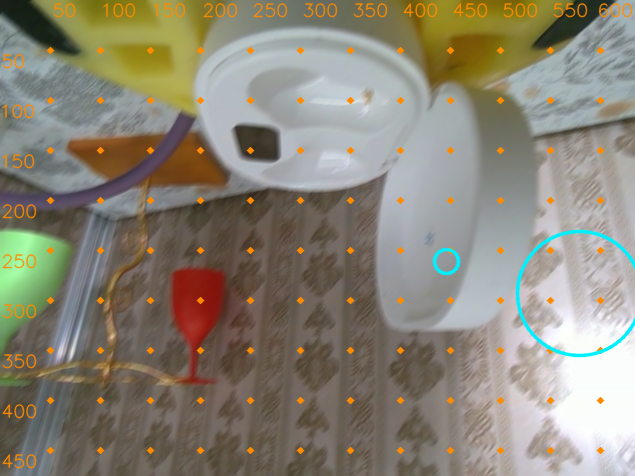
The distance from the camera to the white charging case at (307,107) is 6.3 centimetres.
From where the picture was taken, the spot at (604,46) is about 37.2 centimetres away.
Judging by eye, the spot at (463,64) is 6.6 centimetres from the camera.
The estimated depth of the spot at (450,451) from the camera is 44.8 centimetres.
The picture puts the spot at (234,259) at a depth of 69.6 centimetres.
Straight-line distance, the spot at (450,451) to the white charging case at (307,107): 49.3 centimetres.
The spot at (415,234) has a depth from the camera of 8.9 centimetres.
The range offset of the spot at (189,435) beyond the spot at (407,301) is 53.3 centimetres.
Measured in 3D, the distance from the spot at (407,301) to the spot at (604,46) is 43.2 centimetres.
